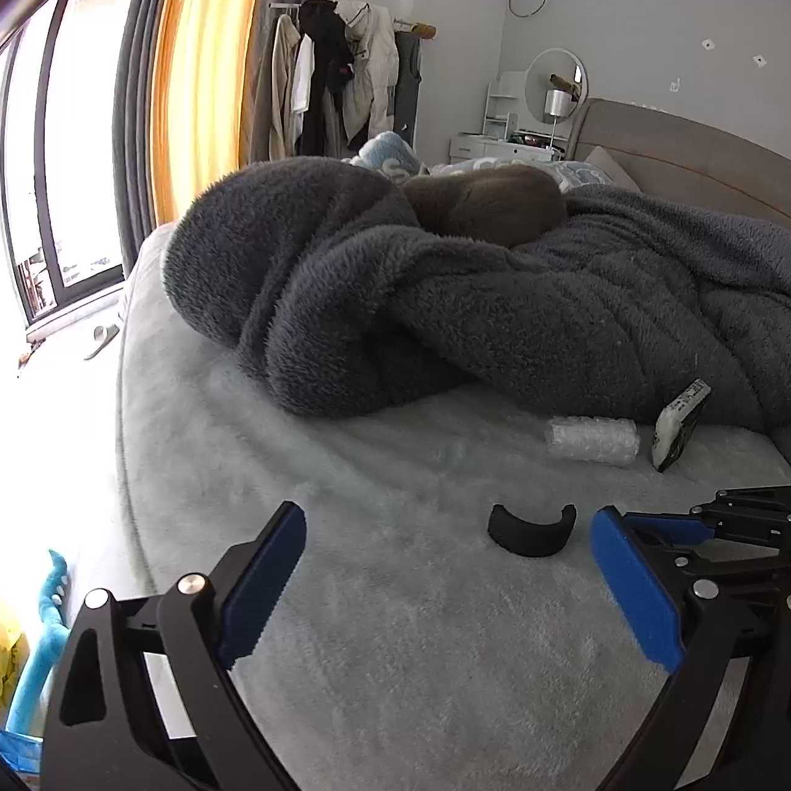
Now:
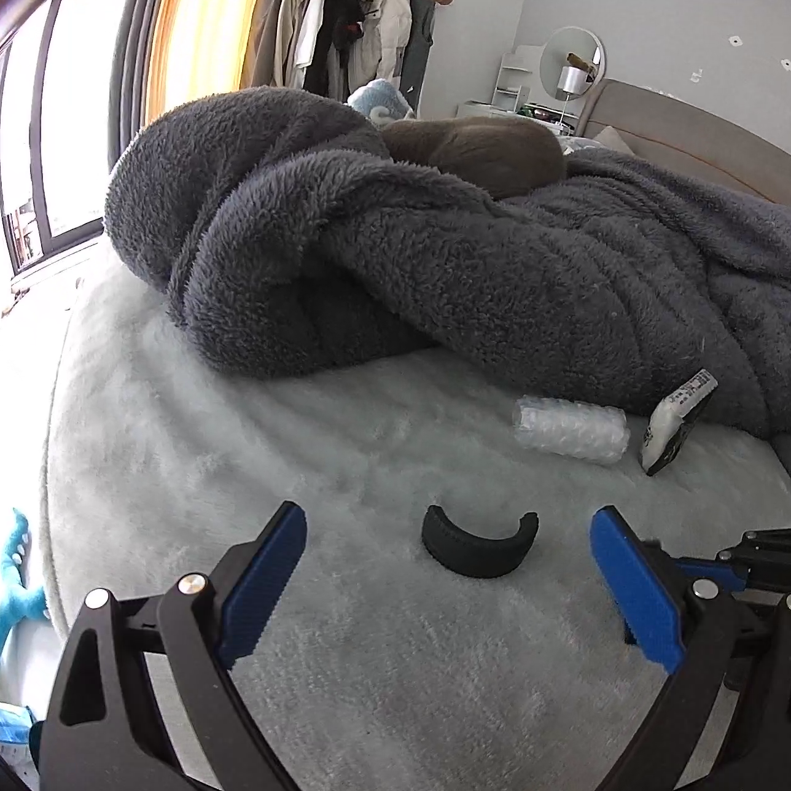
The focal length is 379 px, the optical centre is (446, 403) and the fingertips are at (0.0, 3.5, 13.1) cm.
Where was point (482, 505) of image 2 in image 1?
[530, 504]
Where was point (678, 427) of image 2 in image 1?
[678, 429]
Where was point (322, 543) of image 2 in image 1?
[414, 541]
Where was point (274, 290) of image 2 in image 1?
[349, 345]
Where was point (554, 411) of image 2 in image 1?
[579, 427]
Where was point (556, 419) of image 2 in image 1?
[581, 432]
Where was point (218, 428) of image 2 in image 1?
[307, 461]
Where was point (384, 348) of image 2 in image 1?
[433, 387]
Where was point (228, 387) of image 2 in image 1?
[307, 426]
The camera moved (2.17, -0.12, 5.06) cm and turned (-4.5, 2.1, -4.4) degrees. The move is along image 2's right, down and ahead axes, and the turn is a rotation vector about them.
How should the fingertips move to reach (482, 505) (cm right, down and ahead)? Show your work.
In image 1: (530, 504)
Lens distortion: too large to triangulate
Estimated depth ~ 17.3 cm
Right of the camera ~ 1.7 cm
Down from the camera ~ 4.8 cm
Offset = (right, down, depth) - fingertips = (1.7, 4.8, 17.3) - (0.0, 3.5, 13.1) = (1.7, 1.3, 4.2) cm
Between the fingers? no
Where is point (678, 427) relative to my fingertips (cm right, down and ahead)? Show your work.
In image 1: (678, 429)
Lens distortion: too large to triangulate
Estimated depth ~ 18.9 cm
Right of the camera ~ 13.4 cm
Down from the camera ~ 1.4 cm
Offset = (right, down, depth) - fingertips = (13.4, 1.4, 18.9) - (0.0, 3.5, 13.1) = (13.4, -2.1, 5.8) cm
Between the fingers? no
